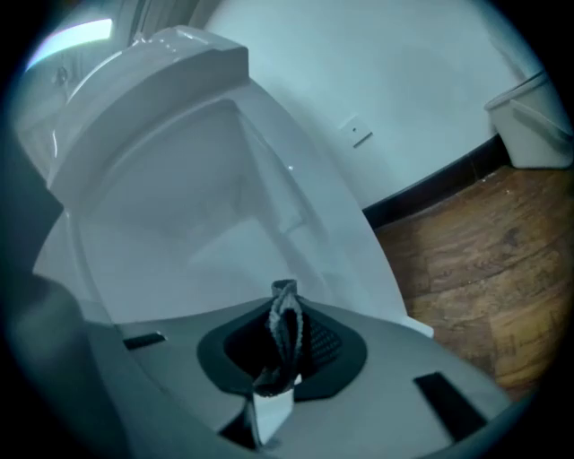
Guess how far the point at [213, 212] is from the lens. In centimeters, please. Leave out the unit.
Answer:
23.9
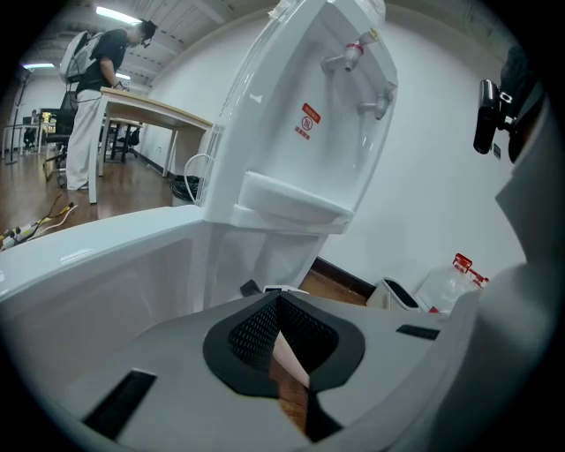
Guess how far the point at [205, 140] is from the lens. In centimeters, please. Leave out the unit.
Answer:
102.6
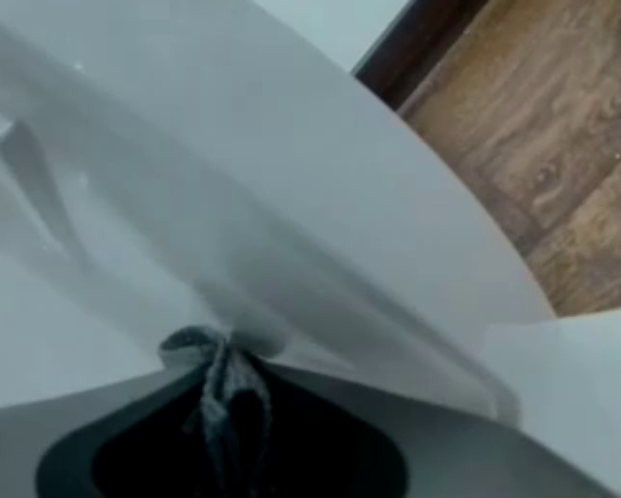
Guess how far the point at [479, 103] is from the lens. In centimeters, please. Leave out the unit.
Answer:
29.4
